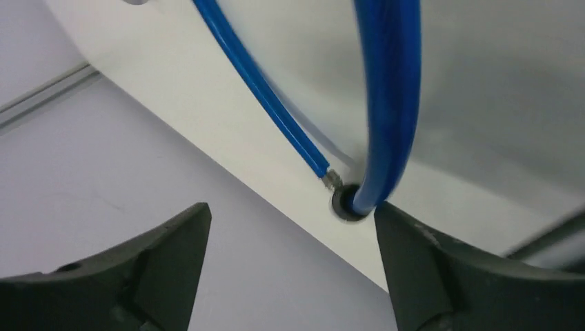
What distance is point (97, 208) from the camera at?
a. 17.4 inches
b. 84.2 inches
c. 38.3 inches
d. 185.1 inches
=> a.
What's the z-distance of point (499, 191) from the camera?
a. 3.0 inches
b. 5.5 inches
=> b.
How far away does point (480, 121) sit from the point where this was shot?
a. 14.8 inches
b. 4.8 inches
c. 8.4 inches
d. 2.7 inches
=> b.
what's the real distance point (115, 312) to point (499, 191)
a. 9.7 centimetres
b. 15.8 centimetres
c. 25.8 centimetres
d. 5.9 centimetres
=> b.
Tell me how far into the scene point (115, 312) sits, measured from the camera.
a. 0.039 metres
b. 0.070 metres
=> b.
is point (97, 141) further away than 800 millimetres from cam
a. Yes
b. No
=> b.
